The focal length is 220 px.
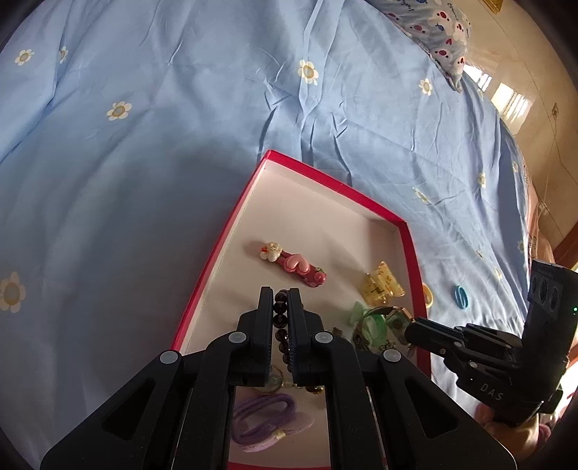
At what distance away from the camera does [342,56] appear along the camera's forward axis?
12.20 inches

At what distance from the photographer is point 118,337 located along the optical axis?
0.118 meters

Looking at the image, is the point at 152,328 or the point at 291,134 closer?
the point at 152,328

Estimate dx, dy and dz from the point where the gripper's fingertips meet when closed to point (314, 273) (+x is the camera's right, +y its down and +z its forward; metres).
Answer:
(0.030, -0.005, 0.055)

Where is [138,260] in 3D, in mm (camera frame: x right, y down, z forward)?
(-117, 19, 159)

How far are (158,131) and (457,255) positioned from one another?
519mm

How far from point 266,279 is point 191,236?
0.078 m

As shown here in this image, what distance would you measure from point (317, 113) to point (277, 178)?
18.6cm

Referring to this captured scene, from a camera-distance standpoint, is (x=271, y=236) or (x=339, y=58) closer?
(x=271, y=236)

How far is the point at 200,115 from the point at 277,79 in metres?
0.141

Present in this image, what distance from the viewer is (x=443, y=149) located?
0.418 meters

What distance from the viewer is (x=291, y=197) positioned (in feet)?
0.821

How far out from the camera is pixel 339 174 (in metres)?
0.318

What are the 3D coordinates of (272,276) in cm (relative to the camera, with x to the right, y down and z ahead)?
(-0.5, 3.1, 18.1)

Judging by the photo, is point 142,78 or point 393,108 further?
point 393,108

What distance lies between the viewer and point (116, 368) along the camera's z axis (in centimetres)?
10.3

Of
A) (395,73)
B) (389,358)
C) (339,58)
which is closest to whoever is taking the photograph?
(389,358)

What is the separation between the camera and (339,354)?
0.225 feet

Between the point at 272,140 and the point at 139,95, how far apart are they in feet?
0.828

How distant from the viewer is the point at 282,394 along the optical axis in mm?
121

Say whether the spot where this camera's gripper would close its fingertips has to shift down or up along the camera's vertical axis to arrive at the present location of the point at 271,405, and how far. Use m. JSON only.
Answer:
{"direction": "down", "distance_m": 0.074}

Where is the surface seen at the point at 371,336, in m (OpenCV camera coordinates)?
(0.079, 0.083, 0.164)

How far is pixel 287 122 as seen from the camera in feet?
1.118

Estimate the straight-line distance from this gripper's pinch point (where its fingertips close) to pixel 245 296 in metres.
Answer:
0.040

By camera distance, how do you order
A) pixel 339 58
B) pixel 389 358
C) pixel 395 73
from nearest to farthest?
pixel 389 358 → pixel 339 58 → pixel 395 73

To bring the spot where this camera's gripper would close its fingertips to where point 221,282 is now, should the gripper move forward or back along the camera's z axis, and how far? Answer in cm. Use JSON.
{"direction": "forward", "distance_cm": 3.0}

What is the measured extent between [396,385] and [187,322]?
109mm
